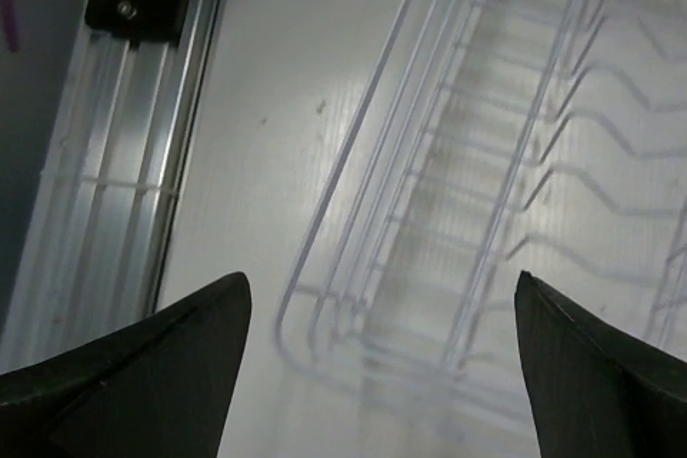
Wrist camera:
Input: Does the gripper overshoot the rack located at (577, 119) with its fingertips when it advances 80 mm in its pointing direction?
Output: no
Input: Which way, right or left, must a person slide the rack located at (577, 119) in this image to put it in line with the gripper?
Output: left
